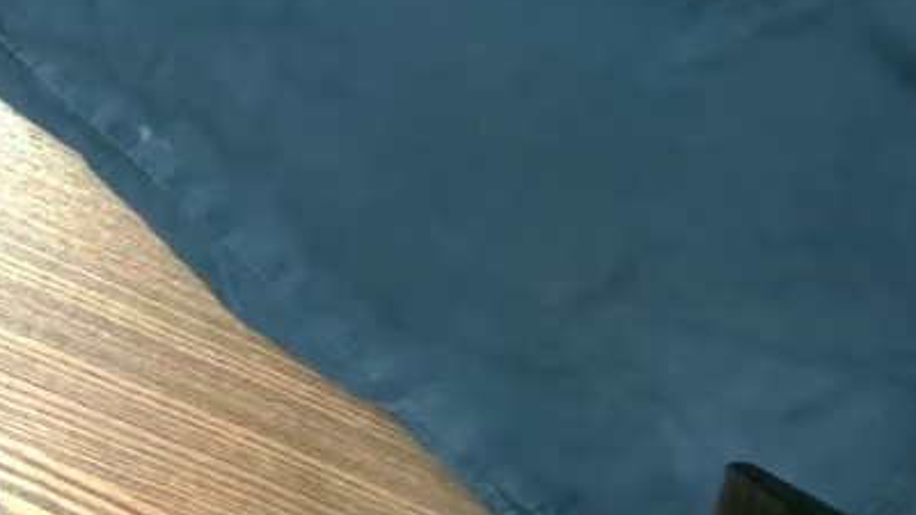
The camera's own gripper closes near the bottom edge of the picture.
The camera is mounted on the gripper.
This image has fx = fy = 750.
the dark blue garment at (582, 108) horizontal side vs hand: right
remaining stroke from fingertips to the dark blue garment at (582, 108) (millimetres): 171
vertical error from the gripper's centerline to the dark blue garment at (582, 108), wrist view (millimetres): up by 2
